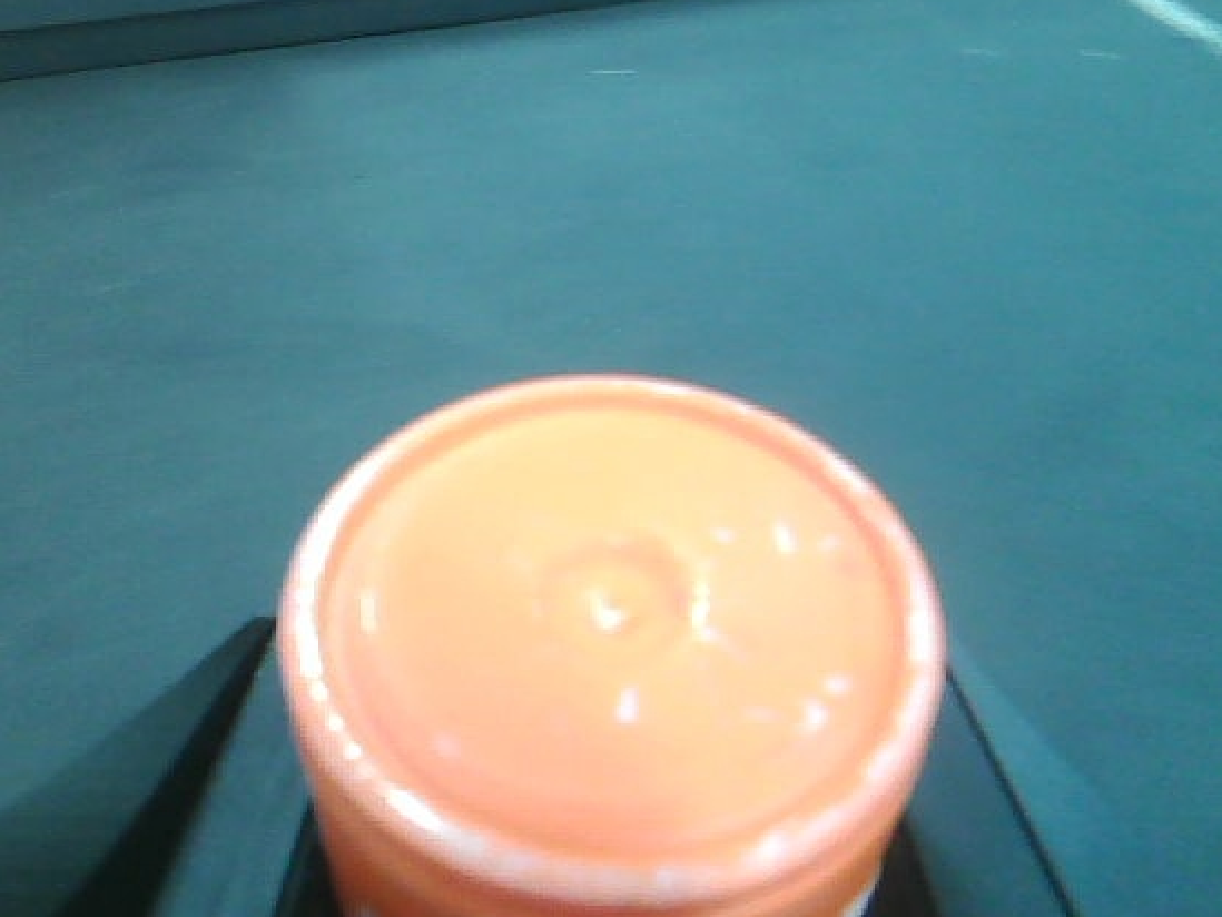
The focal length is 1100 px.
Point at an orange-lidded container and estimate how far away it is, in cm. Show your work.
Location: (615, 637)
Edge pixels: (283, 665), (942, 665)
Size in pixels = 942 − 283 = 659 px
Physical size ≈ 4.8 cm
Distance = focal length × physical size / size in pixels = 1100 × 4.8 / 659 = 8.0 cm
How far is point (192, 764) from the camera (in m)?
0.09
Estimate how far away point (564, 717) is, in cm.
7.8
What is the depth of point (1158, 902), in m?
0.08
